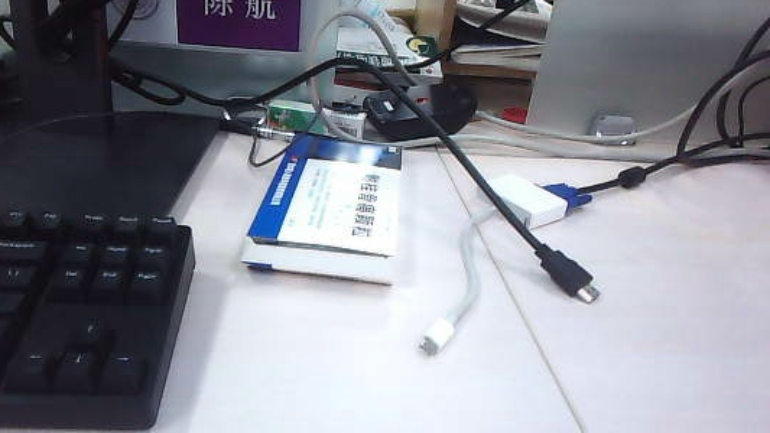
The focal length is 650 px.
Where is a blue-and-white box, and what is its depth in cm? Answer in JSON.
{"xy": [330, 208], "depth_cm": 45.9}
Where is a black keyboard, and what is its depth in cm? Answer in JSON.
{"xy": [6, 312], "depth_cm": 29.9}
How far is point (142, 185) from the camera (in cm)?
46.8
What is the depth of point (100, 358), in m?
0.29
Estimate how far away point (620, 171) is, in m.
0.59
